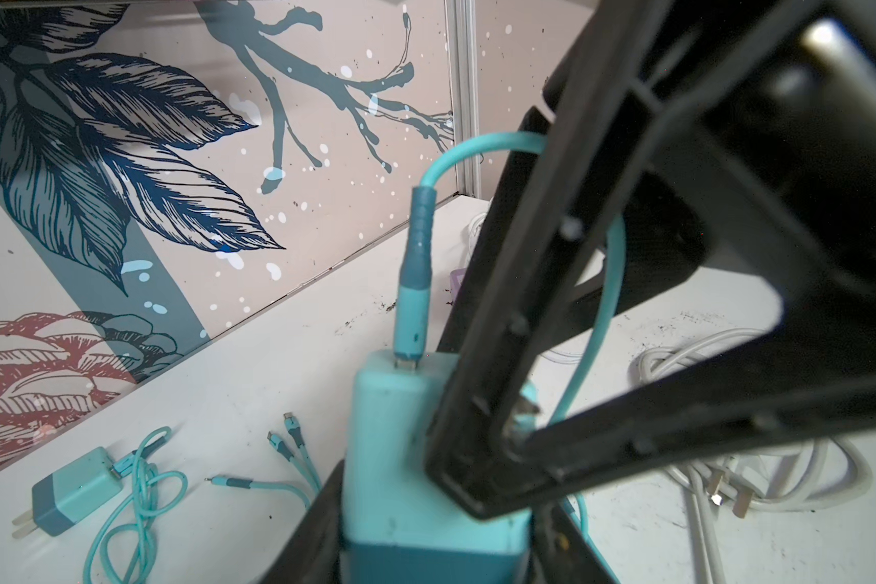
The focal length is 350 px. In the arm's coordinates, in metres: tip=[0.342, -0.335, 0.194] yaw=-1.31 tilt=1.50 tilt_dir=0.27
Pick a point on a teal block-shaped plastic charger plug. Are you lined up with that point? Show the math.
Teal block-shaped plastic charger plug: pixel (399, 453)
Going straight down, the gripper lands at: (428, 473)
Gap right in the picture ≈ -0.002 m
Gap up in the picture ≈ -0.013 m (measured in the arm's xy plane; from this camera angle, the point appears above the landing spot)
Picture right, in the arm's axes = (cos(yaw), sin(yaw)) = (cos(-1.31), sin(-1.31)) = (0.258, -0.966)
Picture up, in the arm's axes = (-sin(yaw), cos(yaw)) = (0.966, 0.258)
Move = gap right × picture right + gap up × picture up = -0.002 × (0.258, -0.966) + (-0.013) × (0.966, 0.258) = (-0.013, -0.001) m
Goal = tip + move = (0.342, -0.335) + (-0.013, -0.001) = (0.329, -0.336) m
Length of the move = √((-0.013)² + (-0.001)²) = 0.013 m
Lined up (within 0.02 m)? 0.013 < 0.02, so yes
